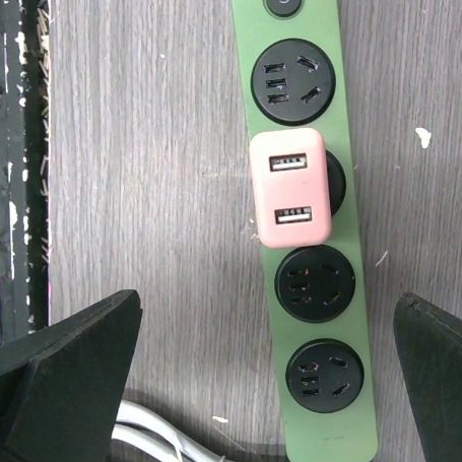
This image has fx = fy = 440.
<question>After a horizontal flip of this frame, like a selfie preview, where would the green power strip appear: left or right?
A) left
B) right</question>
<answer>A)</answer>
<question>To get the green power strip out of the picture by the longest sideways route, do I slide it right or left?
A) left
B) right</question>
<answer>A)</answer>
